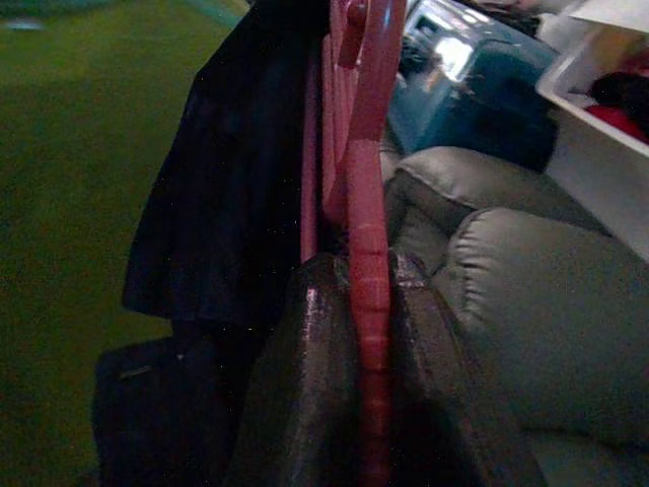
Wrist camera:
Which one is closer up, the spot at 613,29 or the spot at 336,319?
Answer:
spot at 336,319
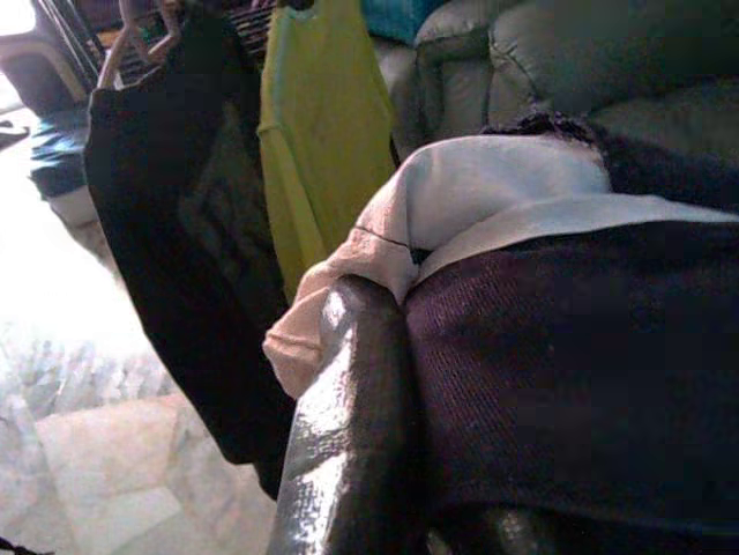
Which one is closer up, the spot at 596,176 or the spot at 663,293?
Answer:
spot at 663,293
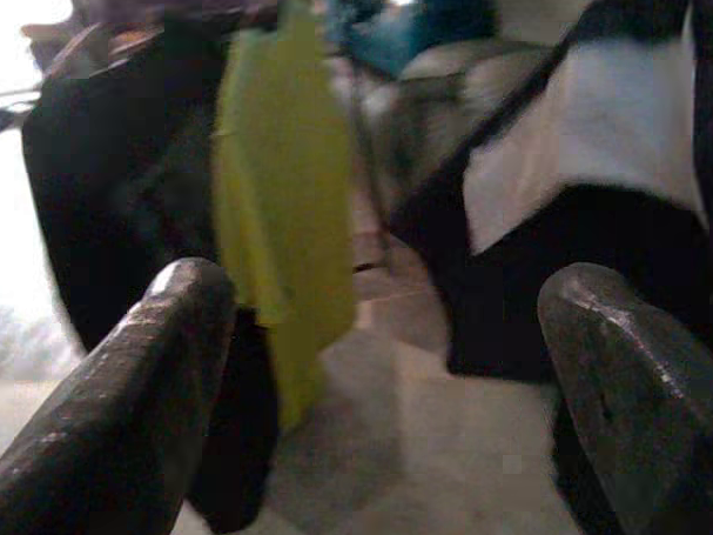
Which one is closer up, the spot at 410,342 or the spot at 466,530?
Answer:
spot at 466,530
